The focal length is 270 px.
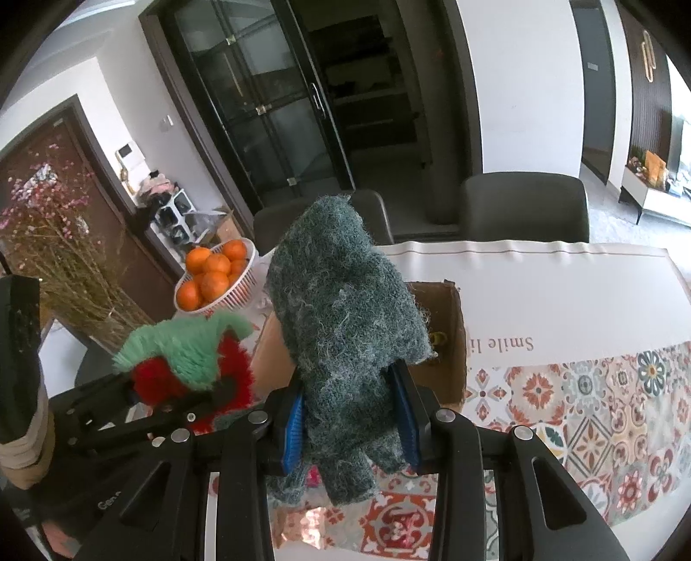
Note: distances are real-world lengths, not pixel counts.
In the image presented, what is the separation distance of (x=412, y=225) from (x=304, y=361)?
1795mm

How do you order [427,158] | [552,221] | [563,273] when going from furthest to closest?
[427,158] > [552,221] > [563,273]

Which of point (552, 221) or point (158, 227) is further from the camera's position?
point (158, 227)

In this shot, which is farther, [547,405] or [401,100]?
[401,100]

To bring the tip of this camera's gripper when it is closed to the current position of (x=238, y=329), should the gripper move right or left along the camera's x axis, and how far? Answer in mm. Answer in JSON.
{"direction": "left", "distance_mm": 65}

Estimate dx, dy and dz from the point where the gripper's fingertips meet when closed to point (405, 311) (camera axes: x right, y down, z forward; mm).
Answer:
(20, -31, -30)

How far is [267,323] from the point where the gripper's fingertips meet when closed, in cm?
22.7

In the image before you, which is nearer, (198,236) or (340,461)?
(340,461)

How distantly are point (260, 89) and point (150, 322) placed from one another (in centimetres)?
136.0

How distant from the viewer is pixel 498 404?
0.318 metres

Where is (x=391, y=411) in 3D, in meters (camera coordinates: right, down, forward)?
(0.016, 0.044, 0.095)

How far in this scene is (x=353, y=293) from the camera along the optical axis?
3.65 inches

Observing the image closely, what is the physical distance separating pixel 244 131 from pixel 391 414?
1.731 metres

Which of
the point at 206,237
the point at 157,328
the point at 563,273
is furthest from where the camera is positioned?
the point at 206,237

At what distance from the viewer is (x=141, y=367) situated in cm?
11.0

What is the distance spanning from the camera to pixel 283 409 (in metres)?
0.081

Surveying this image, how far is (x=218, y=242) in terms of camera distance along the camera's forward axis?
1.607m

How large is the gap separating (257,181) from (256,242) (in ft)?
3.726

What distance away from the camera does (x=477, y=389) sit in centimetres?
34.3

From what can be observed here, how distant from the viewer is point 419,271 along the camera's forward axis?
52.6 cm

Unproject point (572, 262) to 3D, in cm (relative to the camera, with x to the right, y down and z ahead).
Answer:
(47.9, -7.4, 42.0)

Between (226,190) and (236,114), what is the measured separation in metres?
0.524

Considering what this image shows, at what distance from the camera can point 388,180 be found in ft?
7.505

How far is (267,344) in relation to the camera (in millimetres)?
323

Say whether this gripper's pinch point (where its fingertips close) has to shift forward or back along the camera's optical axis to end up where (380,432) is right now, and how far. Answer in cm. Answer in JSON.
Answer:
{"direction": "back", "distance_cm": 3.8}

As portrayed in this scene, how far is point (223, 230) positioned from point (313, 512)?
174.0 centimetres

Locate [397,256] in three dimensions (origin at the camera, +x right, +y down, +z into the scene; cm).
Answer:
(10.4, -8.8, 56.8)
